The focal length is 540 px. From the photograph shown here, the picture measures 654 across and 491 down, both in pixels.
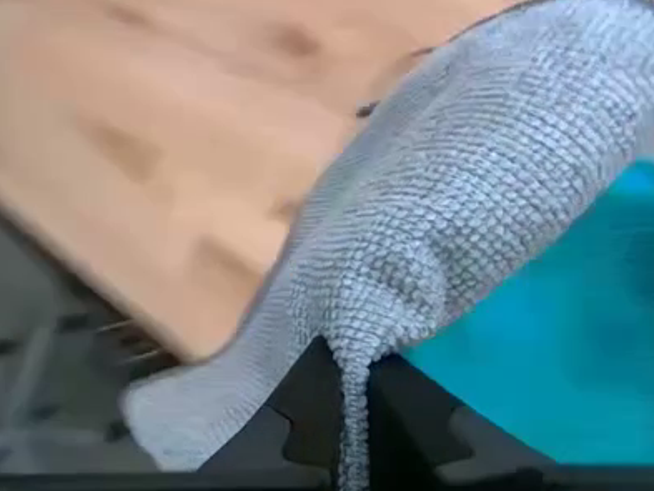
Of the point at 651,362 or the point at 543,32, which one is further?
the point at 651,362

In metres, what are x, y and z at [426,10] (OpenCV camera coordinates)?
(0.061, -0.144, 0.339)

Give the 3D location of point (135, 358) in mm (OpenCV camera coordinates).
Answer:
(-143, 84, 391)

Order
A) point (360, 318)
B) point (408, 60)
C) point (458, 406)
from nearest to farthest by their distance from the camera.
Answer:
point (458, 406) < point (360, 318) < point (408, 60)

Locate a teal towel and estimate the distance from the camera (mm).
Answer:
[623,333], 254 mm

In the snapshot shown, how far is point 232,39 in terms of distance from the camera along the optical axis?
16.02 inches

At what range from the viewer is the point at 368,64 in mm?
358

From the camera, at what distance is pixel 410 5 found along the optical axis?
344mm

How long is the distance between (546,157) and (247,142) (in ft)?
1.058

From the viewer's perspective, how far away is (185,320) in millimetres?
436

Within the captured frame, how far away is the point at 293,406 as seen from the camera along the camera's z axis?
0.072 m

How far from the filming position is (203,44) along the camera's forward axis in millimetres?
419

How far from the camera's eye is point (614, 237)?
0.256 metres

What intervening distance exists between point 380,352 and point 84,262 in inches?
18.30

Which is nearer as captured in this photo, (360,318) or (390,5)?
(360,318)

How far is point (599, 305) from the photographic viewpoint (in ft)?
0.848

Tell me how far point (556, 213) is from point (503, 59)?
0.034m

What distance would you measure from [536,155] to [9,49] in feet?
1.939

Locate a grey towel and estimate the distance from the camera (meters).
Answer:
(488, 165), 0.103 meters
